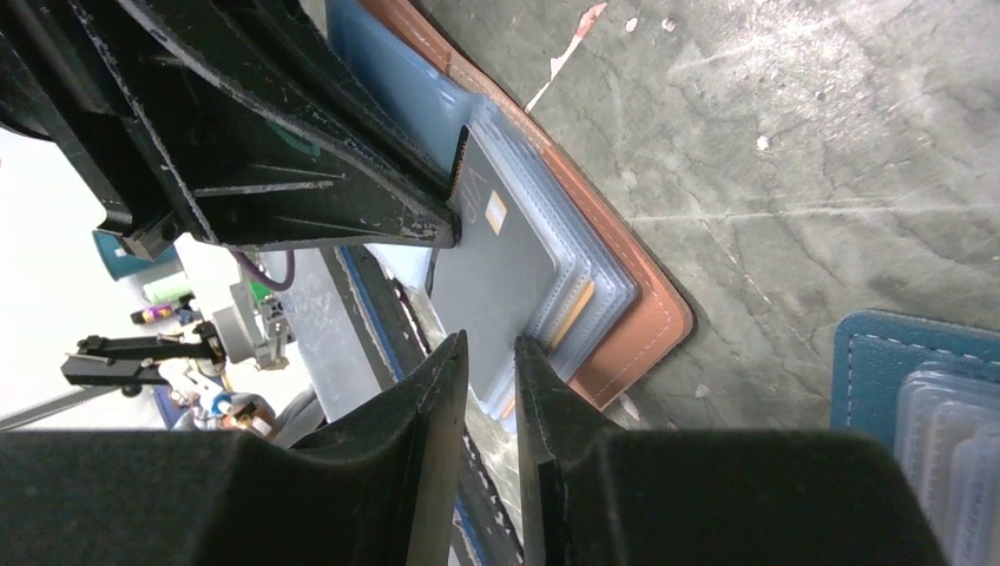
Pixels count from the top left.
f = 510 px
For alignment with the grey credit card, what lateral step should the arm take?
right by 0.1 cm
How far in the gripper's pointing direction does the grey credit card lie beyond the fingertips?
2.2 cm
